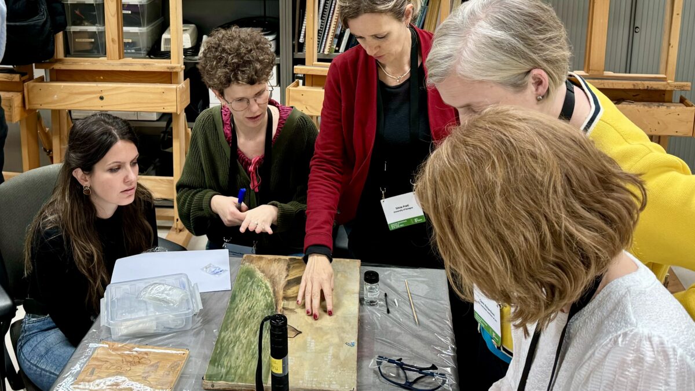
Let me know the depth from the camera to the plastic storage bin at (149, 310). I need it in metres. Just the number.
2.08

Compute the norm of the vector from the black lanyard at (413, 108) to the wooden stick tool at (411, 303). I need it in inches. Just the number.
18

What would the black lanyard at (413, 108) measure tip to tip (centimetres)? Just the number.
38

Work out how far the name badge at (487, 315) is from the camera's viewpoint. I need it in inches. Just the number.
79

